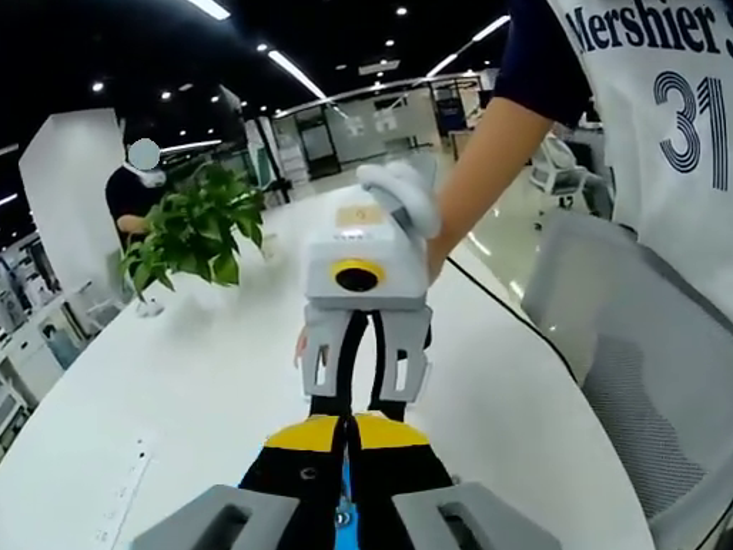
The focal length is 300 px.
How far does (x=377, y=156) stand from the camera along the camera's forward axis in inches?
218.65

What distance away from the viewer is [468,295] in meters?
0.502

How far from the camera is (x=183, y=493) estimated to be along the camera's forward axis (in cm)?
23.9

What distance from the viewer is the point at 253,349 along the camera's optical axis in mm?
497

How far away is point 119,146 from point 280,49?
2475mm

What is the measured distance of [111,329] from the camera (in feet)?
2.415

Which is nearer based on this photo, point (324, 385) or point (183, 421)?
point (324, 385)

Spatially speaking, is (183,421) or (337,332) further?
(183,421)

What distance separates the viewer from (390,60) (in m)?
4.487

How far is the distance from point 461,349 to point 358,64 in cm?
556.7

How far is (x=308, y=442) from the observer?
87 mm

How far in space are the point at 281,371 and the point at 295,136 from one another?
5748 millimetres

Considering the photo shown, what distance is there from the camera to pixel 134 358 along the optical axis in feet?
1.788

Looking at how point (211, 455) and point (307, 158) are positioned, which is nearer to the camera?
point (211, 455)

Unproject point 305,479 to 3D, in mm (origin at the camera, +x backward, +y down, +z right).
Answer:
(-64, 53, -15)

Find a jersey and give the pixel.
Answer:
(680, 124)

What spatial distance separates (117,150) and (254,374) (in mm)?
3711

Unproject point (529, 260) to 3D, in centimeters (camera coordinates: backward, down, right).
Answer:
(-208.7, -12.0, 126.6)
